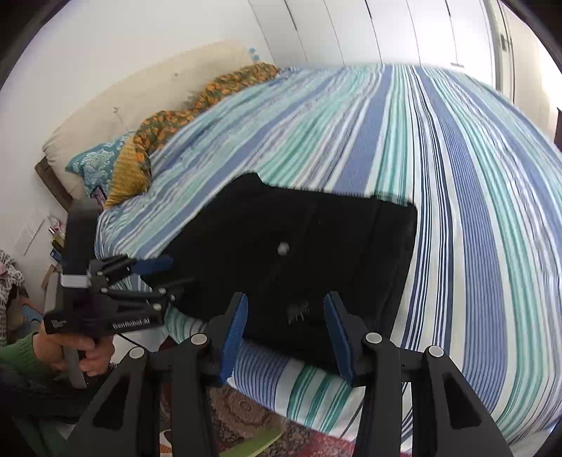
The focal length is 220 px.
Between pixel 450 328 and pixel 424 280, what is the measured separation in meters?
0.059

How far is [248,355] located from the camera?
187 millimetres

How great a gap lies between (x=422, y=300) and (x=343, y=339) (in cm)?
14.8

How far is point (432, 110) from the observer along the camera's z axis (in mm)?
404

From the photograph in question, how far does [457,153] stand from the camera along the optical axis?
0.935ft

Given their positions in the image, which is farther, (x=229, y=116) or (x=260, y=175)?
(x=229, y=116)

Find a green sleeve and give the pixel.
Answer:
(25, 355)

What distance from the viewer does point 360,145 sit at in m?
0.389

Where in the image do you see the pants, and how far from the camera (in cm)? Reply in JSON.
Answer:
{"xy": [316, 246], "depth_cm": 19.5}

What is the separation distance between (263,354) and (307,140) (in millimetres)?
450

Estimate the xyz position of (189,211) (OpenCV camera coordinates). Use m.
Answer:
(-0.201, -0.065, 0.424)

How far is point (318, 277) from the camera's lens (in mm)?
176

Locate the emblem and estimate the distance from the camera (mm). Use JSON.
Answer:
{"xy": [298, 311], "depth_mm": 165}

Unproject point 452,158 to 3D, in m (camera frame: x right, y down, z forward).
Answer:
(0.309, -0.154, 0.284)

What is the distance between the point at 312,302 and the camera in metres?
0.165

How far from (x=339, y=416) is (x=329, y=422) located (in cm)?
1.3

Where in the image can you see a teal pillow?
(95, 165)

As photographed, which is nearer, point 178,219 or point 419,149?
point 419,149

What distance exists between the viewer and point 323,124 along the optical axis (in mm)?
493

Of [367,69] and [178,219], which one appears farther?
[367,69]

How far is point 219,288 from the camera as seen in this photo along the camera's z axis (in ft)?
0.686
